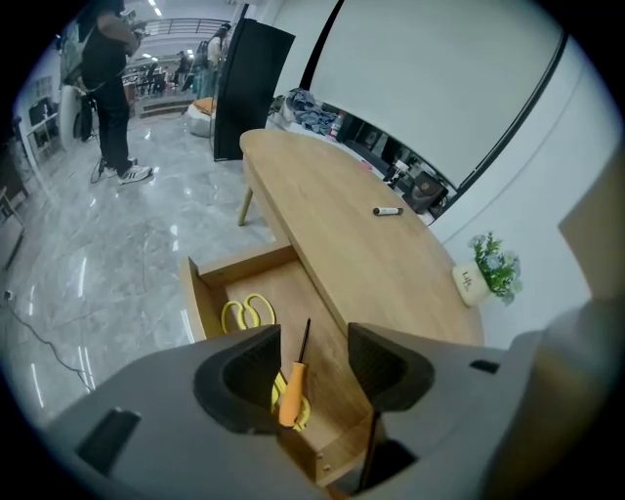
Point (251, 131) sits 39.7 cm from the camera.
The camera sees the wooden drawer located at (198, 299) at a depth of 14.7 cm.
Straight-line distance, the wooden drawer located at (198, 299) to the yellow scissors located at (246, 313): 8.7 cm.
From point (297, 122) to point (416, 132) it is 91.6 cm.
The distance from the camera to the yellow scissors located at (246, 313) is 21.7 cm.
